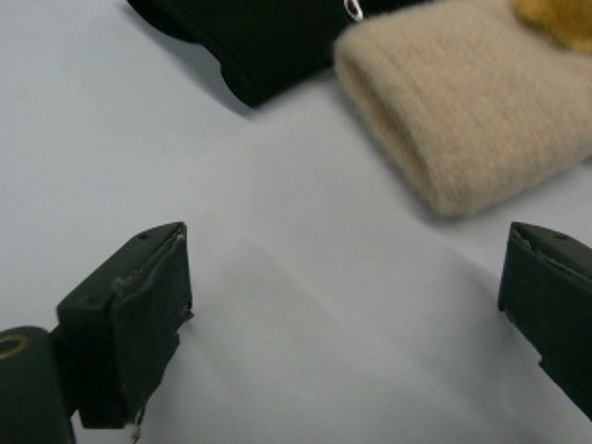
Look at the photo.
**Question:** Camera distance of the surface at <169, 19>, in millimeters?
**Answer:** 158 millimetres

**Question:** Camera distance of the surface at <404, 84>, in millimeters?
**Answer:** 114 millimetres

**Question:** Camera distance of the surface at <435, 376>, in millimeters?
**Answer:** 95 millimetres

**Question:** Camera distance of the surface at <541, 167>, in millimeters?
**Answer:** 106 millimetres

